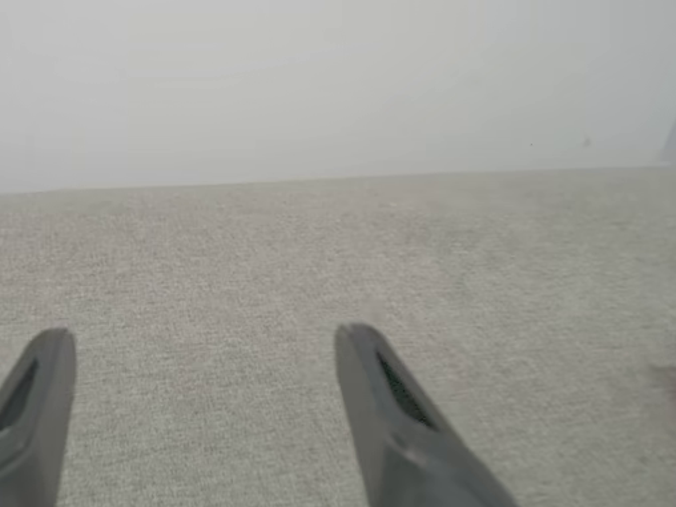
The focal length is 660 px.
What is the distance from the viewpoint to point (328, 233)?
1.243ft

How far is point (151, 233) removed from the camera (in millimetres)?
358

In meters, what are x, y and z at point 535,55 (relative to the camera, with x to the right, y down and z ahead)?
(0.186, -0.192, 0.683)

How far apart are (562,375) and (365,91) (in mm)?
393

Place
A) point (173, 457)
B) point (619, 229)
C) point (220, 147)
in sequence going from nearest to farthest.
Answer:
point (173, 457) < point (619, 229) < point (220, 147)

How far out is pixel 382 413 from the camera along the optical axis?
88 mm

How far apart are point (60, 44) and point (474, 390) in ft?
1.338

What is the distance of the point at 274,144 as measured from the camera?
617mm

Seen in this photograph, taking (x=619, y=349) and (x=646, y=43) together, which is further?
(x=646, y=43)

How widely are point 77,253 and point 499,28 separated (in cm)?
47.5

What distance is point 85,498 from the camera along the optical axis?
0.683ft

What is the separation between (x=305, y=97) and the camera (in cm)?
60.6

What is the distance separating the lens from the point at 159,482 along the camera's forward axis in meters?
0.218

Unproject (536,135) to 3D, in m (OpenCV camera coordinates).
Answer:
(0.202, -0.124, 0.739)

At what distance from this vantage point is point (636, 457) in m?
0.266

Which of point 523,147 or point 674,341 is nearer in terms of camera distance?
point 674,341

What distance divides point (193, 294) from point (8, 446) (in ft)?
0.783

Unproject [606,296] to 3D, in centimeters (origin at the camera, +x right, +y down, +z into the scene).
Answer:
(12.9, 2.1, 35.6)

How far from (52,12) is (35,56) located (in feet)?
0.122

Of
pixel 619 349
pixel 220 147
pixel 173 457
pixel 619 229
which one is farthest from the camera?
pixel 220 147

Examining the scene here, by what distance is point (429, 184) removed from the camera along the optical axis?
46.5 centimetres

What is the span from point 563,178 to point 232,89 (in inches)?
10.72

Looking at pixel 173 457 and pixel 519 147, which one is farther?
pixel 519 147
